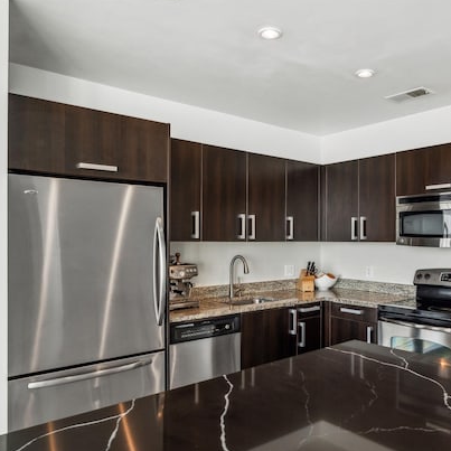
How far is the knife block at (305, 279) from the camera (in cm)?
434.8
